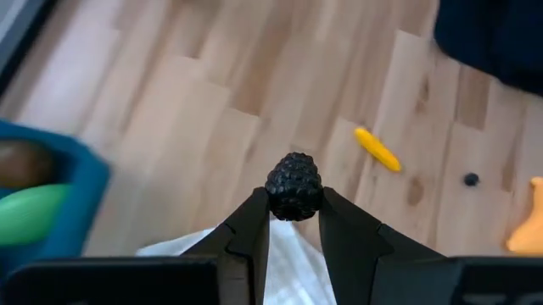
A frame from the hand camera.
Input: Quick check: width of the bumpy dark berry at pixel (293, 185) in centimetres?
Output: 2.1 cm
